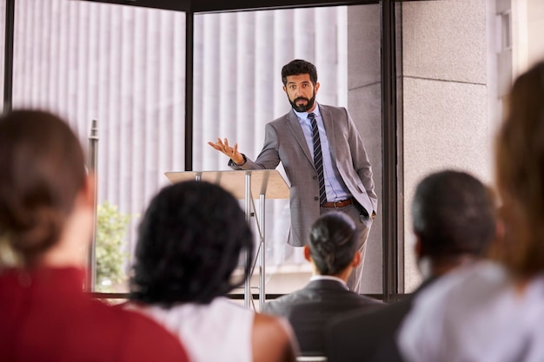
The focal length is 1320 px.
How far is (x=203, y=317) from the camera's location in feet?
7.93

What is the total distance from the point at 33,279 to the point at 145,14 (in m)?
9.09

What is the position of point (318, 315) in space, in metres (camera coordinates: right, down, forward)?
(0.13, 0.38, 3.75)

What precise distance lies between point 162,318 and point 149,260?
0.43 feet

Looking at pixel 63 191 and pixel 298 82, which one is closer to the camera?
pixel 63 191

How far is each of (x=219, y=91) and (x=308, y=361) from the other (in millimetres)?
7666

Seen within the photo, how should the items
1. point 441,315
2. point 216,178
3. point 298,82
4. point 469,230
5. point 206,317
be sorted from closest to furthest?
point 441,315 → point 206,317 → point 469,230 → point 216,178 → point 298,82

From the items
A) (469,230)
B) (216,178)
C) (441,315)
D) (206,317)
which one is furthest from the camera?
(216,178)

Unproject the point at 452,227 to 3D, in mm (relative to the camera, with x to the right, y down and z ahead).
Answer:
(395, 103, 2885)

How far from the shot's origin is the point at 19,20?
1048 cm

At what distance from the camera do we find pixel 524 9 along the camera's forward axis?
10.0 metres

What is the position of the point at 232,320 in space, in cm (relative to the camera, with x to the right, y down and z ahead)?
(-7, 25, 239)

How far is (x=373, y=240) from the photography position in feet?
34.1

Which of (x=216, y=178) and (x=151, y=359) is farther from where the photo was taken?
(x=216, y=178)

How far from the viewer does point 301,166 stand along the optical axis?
9004 millimetres

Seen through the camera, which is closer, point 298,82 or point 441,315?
point 441,315

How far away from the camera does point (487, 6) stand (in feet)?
33.5

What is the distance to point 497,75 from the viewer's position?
1025cm

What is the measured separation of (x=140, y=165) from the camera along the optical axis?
10.8 m

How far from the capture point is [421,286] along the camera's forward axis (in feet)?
9.14

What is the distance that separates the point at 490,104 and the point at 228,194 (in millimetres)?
7934

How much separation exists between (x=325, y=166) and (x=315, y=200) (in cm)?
29

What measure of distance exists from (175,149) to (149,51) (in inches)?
32.6
